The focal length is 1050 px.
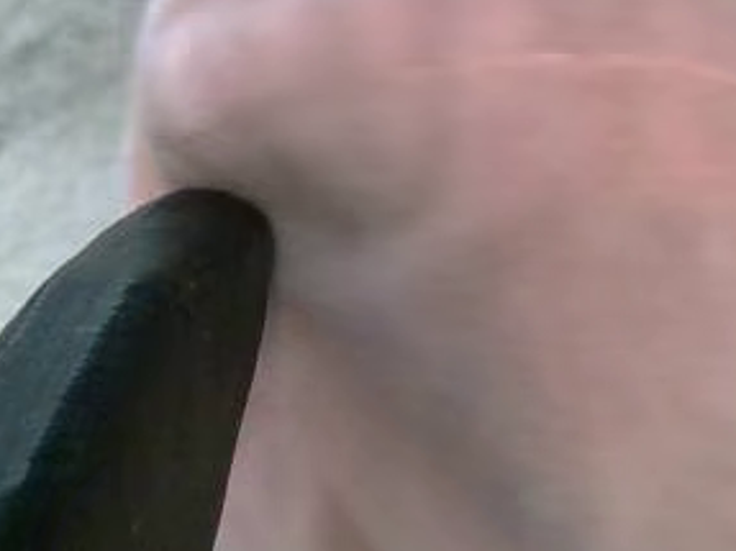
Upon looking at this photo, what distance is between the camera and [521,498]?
9.1 cm

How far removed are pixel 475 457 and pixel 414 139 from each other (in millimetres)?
29

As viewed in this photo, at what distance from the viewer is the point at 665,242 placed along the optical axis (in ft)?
0.266

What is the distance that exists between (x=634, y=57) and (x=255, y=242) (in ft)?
0.120

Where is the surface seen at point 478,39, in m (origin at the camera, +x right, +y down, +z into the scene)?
(0.009, -0.019, 0.081)

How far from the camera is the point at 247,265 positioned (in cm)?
9.2

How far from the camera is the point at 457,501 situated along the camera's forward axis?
0.097 m

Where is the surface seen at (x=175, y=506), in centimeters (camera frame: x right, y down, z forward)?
(-1.4, 1.7, 8.1)

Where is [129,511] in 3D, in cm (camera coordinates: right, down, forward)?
(-1.5, 1.5, 7.2)

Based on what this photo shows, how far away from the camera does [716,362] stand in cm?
8.3

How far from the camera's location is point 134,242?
86mm

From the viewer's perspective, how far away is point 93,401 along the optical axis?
6.8 centimetres

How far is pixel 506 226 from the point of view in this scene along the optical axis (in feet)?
0.272

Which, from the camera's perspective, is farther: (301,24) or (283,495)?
(283,495)

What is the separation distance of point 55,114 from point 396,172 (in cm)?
41.1

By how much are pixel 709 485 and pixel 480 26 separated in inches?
1.67

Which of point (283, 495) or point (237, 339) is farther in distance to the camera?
point (283, 495)

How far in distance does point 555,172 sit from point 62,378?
39 mm

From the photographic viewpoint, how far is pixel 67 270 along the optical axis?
84mm

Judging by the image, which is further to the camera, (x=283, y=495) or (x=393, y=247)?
(x=283, y=495)
